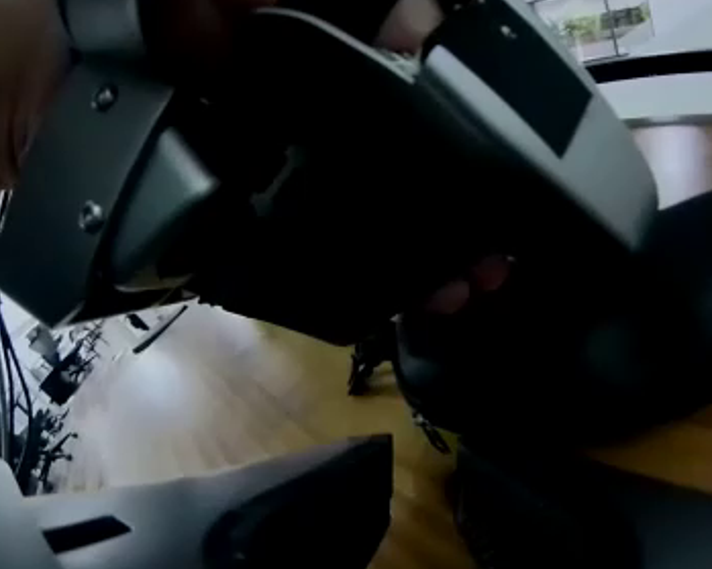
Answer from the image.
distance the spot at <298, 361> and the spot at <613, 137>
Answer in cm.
Close to 21.2 centimetres.

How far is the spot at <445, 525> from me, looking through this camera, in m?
Close to 0.087 metres.

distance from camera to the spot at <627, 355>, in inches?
I'd estimate 2.6 inches.

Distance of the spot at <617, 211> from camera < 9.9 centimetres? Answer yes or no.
yes

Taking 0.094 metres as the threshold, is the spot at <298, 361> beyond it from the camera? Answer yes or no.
yes

